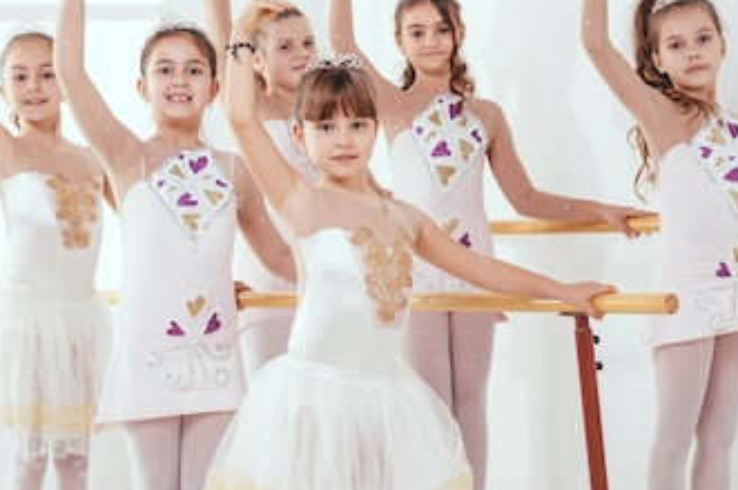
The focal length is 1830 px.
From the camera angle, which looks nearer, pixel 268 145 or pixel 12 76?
pixel 268 145

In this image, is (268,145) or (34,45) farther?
(34,45)

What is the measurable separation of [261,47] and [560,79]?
860 millimetres

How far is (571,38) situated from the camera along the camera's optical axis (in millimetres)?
4806

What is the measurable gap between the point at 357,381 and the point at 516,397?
1935 mm

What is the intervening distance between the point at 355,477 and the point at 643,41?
1.38 metres

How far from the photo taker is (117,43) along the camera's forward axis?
5.51 m

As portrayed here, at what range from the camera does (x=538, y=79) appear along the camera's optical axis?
16.1 ft

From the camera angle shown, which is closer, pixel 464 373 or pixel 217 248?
pixel 217 248

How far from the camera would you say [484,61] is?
5060 mm

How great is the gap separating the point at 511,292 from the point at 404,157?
3.83 ft

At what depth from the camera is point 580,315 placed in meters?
3.23

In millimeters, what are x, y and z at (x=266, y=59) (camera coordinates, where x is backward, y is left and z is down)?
(-4456, 249, -451)

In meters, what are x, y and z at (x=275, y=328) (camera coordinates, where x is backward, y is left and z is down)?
(-4.52, 0.23, 0.21)

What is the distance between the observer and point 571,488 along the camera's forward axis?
16.0 ft

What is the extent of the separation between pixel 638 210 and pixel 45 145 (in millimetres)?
1377

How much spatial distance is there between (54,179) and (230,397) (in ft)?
2.57

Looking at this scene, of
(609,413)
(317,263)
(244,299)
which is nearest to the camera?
(317,263)

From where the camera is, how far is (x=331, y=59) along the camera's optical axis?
10.7ft

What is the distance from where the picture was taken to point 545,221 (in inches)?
173

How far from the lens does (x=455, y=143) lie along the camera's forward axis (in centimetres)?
434

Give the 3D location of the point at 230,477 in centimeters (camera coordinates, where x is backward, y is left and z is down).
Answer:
(-312, 24, 40)

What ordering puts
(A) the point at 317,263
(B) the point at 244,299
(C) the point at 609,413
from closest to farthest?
(A) the point at 317,263
(B) the point at 244,299
(C) the point at 609,413
